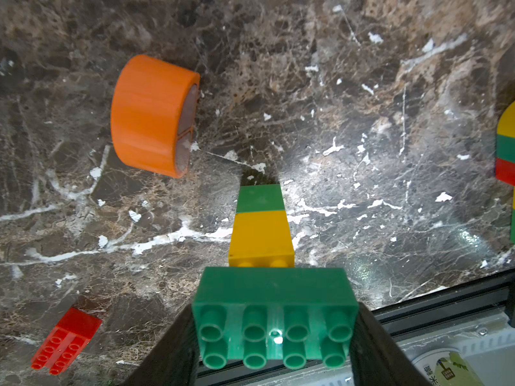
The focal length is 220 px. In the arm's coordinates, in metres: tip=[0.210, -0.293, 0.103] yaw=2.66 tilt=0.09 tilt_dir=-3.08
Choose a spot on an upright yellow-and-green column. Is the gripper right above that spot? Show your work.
Upright yellow-and-green column: at (260, 230)
Going straight down, the gripper lands at: (272, 315)
Error right in the picture ≈ -0.004 m
Error up in the picture ≈ 0.018 m
Picture right, in the arm's axes = (cos(yaw), sin(yaw)) = (cos(2.66), sin(2.66)) = (-0.886, 0.463)
Picture up, in the arm's axes = (-sin(yaw), cos(yaw)) = (-0.463, -0.886)
Move = error right × picture right + error up × picture up = -0.004 × (-0.886, 0.463) + 0.018 × (-0.463, -0.886) = (-0.005, -0.018) m
Target = tip + move = (0.210, -0.293) + (-0.005, -0.018) = (0.205, -0.311) m
Length of the move = √((-0.005)² + (-0.018)²) = 0.019 m
Lined up (within 0.02 m)? 0.019 < 0.02, so yes
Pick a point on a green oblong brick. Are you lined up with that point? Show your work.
Green oblong brick: at (274, 321)
Going straight down, the gripper lands at: (272, 315)
Error right in the picture ≈ -0.001 m
Error up in the picture ≈ 0.010 m (as if seen from straight overhead; perspective puts the point's pixel below the landing spot)
Picture right, in the arm's axes = (cos(yaw), sin(yaw)) = (cos(2.66), sin(2.66)) = (-0.886, 0.463)
Picture up, in the arm's axes = (-sin(yaw), cos(yaw)) = (-0.463, -0.886)
Move = error right × picture right + error up × picture up = -0.001 × (-0.886, 0.463) + 0.010 × (-0.463, -0.886) = (-0.004, -0.009) m
Target = tip + move = (0.210, -0.293) + (-0.004, -0.009) = (0.206, -0.302) m
Length of the move = √((-0.004)² + (-0.009)²) = 0.010 m
Lined up (within 0.02 m)? 0.010 < 0.02, so yes
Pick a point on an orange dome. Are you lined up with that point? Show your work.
Orange dome: at (150, 116)
Going straight down, the gripper lands at: (272, 315)
Error right in the picture ≈ -0.058 m
Error up in the picture ≈ 0.074 m
Picture right, in the arm's axes = (cos(yaw), sin(yaw)) = (cos(2.66), sin(2.66)) = (-0.886, 0.463)
Picture up, in the arm's axes = (-sin(yaw), cos(yaw)) = (-0.463, -0.886)
Move = error right × picture right + error up × picture up = -0.058 × (-0.886, 0.463) + 0.074 × (-0.463, -0.886) = (0.017, -0.092) m
Target = tip + move = (0.210, -0.293) + (0.017, -0.092) = (0.227, -0.385) m
Length of the move = √(0.017² + (-0.092)²) = 0.094 m
Lined up (within 0.02 m)? 0.094 ≥ 0.02, so no
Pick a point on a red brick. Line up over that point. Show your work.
Red brick: at (66, 341)
Going straight down, the gripper lands at: (272, 315)
Error right in the picture ≈ -0.188 m
Error up in the picture ≈ -0.114 m
Picture right, in the arm's axes = (cos(yaw), sin(yaw)) = (cos(2.66), sin(2.66)) = (-0.886, 0.463)
Picture up, in the arm's axes = (-sin(yaw), cos(yaw)) = (-0.463, -0.886)
Move = error right × picture right + error up × picture up = -0.188 × (-0.886, 0.463) + (-0.114) × (-0.463, -0.886) = (0.219, 0.014) m
Target = tip + move = (0.210, -0.293) + (0.219, 0.014) = (0.429, -0.279) m
Length of the move = √(0.219² + 0.014²) = 0.219 m
Lined up to begin with (within 0.02 m)? 0.219 ≥ 0.02, so no
